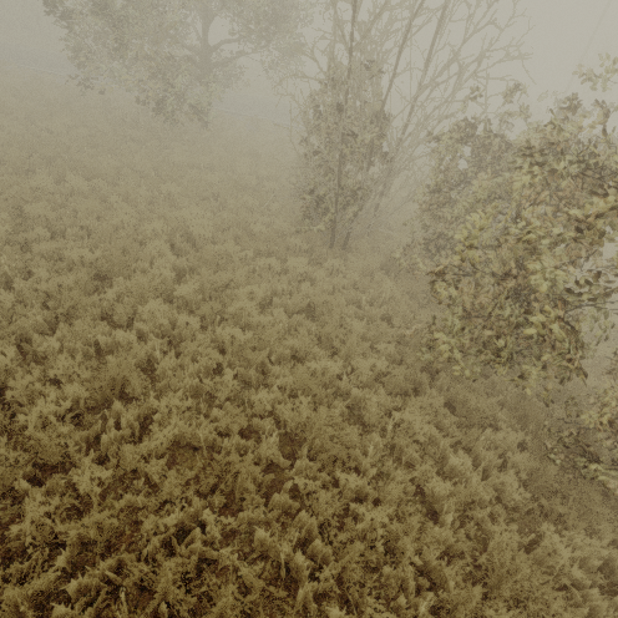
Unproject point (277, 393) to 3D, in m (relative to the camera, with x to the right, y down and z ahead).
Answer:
(-0.51, 1.32, 6.19)

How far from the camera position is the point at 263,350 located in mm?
6780

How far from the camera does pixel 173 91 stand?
14121 millimetres

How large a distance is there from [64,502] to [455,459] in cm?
519

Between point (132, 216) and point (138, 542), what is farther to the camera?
point (132, 216)

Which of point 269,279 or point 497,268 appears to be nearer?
point 497,268

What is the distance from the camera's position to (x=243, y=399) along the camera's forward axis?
6.40m

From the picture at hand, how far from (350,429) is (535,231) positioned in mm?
3350

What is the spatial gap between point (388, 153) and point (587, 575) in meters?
8.91

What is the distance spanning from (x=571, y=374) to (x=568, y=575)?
246 cm

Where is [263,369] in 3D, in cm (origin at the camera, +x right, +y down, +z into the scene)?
(-82, 109, 705)

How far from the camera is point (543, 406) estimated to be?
7.65 meters

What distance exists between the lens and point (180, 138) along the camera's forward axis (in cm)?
1611

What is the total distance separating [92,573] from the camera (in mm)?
3821

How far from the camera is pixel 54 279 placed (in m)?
7.19

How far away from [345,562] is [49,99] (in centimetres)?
2187

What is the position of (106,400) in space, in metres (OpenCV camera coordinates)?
(-2.99, 1.35, 5.74)

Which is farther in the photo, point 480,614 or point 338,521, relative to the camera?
point 338,521

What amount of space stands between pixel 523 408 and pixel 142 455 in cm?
615

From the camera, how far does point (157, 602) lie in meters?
3.84

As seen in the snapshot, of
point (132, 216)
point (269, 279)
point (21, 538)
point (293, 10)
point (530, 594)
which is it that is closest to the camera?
point (21, 538)

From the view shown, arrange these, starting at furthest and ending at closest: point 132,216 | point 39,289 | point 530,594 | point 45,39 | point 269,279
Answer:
point 45,39, point 132,216, point 269,279, point 39,289, point 530,594

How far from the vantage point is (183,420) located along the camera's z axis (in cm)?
553
